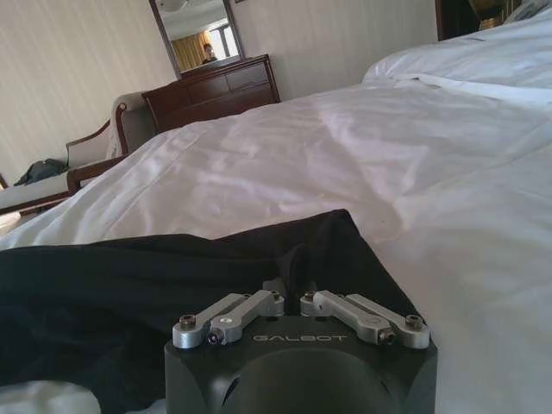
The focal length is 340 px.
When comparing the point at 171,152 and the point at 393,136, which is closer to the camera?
the point at 393,136

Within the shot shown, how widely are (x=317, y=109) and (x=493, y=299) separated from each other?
88.7cm

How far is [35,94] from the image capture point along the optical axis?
3.457 metres

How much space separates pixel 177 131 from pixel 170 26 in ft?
7.248

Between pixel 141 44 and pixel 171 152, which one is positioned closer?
pixel 171 152

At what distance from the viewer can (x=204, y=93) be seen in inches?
116.66

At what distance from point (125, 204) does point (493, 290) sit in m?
0.572

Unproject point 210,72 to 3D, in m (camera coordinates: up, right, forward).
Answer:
(1.186, -0.530, 2.897)

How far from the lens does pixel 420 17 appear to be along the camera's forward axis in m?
3.095

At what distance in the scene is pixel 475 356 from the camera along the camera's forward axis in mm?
180

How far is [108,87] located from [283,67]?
1795mm

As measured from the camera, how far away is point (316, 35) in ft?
10.470

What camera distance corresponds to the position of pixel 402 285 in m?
0.249

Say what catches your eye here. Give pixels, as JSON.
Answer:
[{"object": "dark cloth", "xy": [130, 294]}]

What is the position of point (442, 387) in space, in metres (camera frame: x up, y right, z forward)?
(-0.092, 0.088, 0.173)

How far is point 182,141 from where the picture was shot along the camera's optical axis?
43.26 inches

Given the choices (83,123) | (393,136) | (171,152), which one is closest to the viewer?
(393,136)

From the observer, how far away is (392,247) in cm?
30.1
